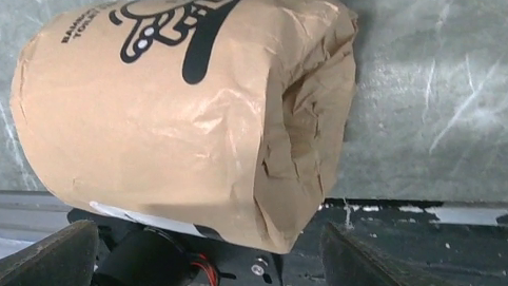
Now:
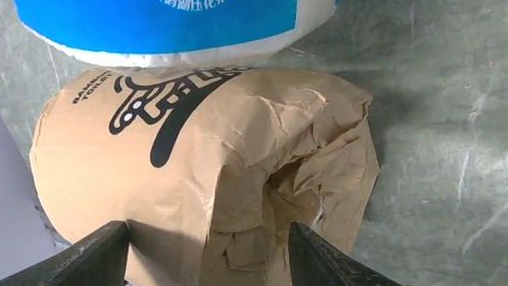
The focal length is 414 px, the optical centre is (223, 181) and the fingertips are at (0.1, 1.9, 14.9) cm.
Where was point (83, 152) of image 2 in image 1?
[92, 87]
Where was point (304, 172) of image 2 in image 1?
[306, 88]
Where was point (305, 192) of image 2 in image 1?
[302, 111]
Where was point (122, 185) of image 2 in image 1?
[151, 109]
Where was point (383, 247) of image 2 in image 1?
[358, 163]
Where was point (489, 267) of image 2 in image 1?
[451, 162]
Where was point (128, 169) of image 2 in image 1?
[156, 92]
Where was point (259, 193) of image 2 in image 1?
[281, 105]
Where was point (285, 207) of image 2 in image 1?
[291, 124]
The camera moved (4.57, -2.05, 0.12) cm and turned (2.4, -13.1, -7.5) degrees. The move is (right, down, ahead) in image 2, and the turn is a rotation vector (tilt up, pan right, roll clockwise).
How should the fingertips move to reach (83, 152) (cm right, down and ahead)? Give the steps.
In image 1: (92, 87)
Lens distortion: small
Corrected for the turn = (92, 87) rotated by (-2.4, 13.1, 7.5) degrees = (203, 99)
Shift in x = 203 − 83 = 120 px
Pixels from centre = 203 − 223 = -20 px
Depth = (focal length × move right − pixels from centre × move ahead) ÷ shift = (414 × 4.57 − (-20) × 0.12) ÷ 120 = (1891.98 − (-2.4)) ÷ 120 = 1894.38 ÷ 120 = 15.8 cm
Right of the camera = (x − centre x) × depth ÷ focal length = (83 − 223) × 15.8 ÷ 414 = -5.3 cm
Down from the camera = (y − centre y) × depth ÷ focal length = (152 − 181) × 15.8 ÷ 414 = -1.1 cm
From the fingertips = (right, down, depth) − fingertips = (-5.3, -1.1, 15.8) − (0.1, 1.9, 14.9) = (-5.4, -3.0, 0.9) cm
Between the fingers? no
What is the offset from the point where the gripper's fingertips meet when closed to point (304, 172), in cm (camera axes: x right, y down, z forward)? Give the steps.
In image 1: (306, 88)
Lens distortion: small
Corrected for the turn = (306, 88) rotated by (-2.4, 13.1, 7.5) degrees = (421, 118)
Shift in x = 421 − 304 = 117 px
Pixels from centre = 421 − 223 = 198 px
Depth = (focal length × move right − pixels from centre × move ahead) ÷ shift = (414 × 4.57 − 198 × 0.12) ÷ 117 = (1891.98 − 23.76) ÷ 117 = 1868.22 ÷ 117 = 16.0 cm
Right of the camera = (x − centre x) × depth ÷ focal length = (304 − 223) × 16.0 ÷ 414 = 3.1 cm
Down from the camera = (y − centre y) × depth ÷ focal length = (172 − 181) × 16.0 ÷ 414 = -0.3 cm
From the fingertips = (right, down, depth) − fingertips = (3.1, -0.3, 16.0) − (0.1, 1.9, 14.9) = (3.0, -2.2, 1.1) cm
Between the fingers? no
